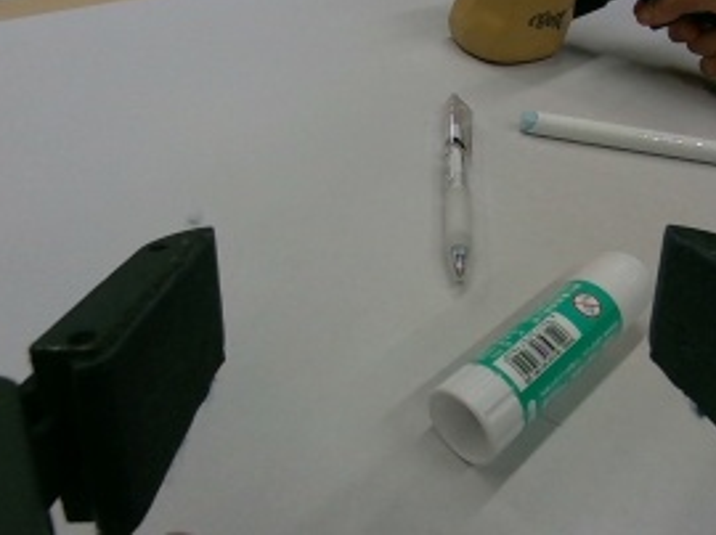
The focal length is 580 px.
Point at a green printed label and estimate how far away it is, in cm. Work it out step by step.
Pixel: (550, 342)
Endpoints: (533, 315), (576, 368)
Size in pixels = sqrt((576 - 533)^2 + (368 - 315)^2) = 68 px
True size ≈ 2.1 cm
Depth = focal length * true size / size in pixels = 580 * 2.1 / 68 = 17.9 cm
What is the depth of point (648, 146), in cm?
32.0
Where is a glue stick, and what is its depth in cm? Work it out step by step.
Pixel: (491, 395)
Endpoints: (516, 324), (569, 380)
Size in pixels = sqrt((569 - 516)^2 + (380 - 324)^2) = 77 px
True size ≈ 2.3 cm
Depth = focal length * true size / size in pixels = 580 * 2.3 / 77 = 17.3 cm
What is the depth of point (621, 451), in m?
0.179
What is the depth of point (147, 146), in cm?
27.4
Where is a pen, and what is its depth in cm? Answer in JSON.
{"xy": [632, 139], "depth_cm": 31.9}
